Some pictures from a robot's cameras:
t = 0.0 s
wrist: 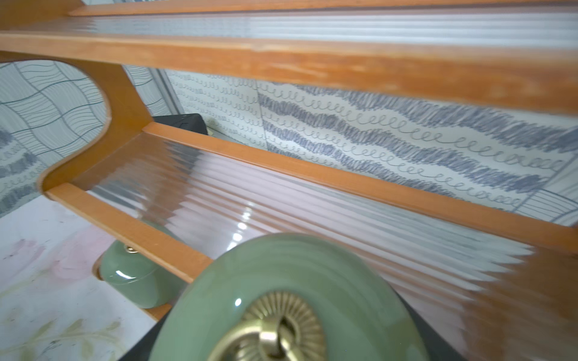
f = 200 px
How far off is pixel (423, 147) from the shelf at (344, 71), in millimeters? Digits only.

272

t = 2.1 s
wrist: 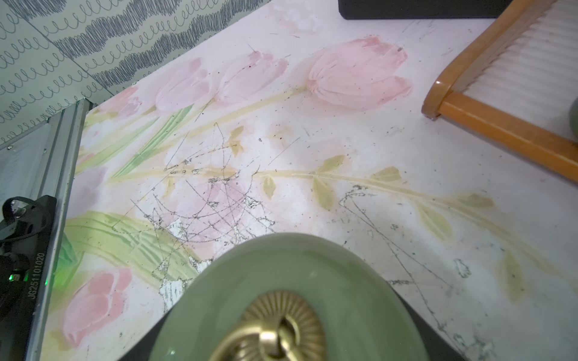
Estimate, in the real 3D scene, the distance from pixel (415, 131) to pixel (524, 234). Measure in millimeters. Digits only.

92

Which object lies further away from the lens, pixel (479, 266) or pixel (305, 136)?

pixel (305, 136)

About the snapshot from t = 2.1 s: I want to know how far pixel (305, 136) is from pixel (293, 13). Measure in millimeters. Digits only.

230

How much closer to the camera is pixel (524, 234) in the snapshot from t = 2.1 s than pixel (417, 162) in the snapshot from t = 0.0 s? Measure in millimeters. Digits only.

159

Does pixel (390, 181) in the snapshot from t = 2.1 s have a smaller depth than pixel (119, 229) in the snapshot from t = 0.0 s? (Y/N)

Y

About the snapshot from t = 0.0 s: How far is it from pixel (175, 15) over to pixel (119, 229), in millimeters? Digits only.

176

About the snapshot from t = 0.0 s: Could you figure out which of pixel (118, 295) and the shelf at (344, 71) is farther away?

pixel (118, 295)

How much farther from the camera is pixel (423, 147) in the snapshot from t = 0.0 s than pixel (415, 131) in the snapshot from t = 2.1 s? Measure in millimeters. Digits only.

93

